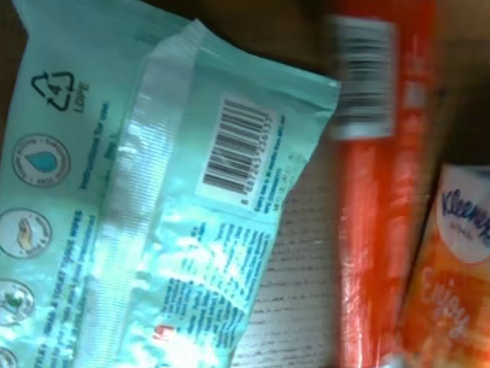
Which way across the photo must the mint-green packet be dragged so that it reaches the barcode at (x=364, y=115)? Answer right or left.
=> right
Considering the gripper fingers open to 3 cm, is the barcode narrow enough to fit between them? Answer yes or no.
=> yes
